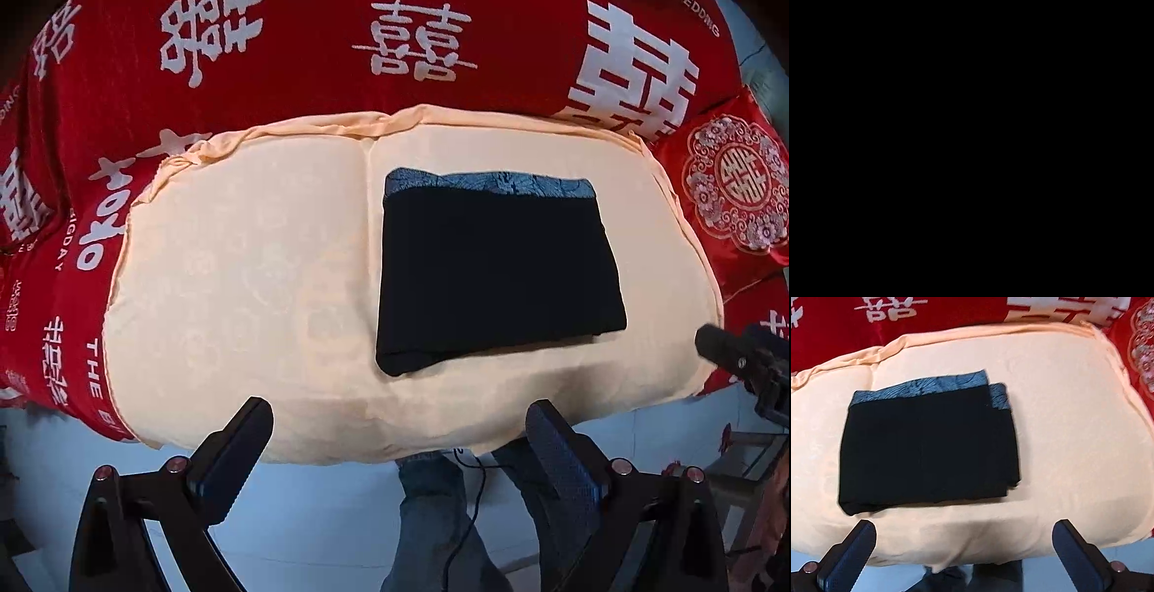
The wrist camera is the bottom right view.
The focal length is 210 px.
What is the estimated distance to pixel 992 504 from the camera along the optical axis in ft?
1.19

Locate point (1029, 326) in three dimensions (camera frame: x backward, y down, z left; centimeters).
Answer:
(-47.4, -31.0, -14.9)

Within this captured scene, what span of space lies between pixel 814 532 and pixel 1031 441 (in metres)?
0.53

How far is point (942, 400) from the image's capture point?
335mm

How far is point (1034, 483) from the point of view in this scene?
36.6cm

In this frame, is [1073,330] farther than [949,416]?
Yes

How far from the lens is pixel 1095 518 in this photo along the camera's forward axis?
34.7 centimetres

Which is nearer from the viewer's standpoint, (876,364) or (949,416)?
(949,416)

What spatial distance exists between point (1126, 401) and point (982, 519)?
43.5 cm

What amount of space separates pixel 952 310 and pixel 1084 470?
1.519 ft

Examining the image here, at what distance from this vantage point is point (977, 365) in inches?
17.84

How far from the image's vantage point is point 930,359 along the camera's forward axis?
0.47m

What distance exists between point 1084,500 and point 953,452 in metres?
0.26

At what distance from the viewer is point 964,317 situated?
0.46 m

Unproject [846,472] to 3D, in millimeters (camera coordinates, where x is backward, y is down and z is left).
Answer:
(-325, 45, 225)

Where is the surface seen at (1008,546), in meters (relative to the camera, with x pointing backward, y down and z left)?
(-0.367, 0.193, -0.070)

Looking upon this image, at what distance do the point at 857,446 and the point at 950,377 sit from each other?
0.20 meters

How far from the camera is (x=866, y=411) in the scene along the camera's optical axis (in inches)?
13.35

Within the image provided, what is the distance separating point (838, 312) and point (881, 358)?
190 millimetres

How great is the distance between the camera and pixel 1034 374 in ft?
1.43
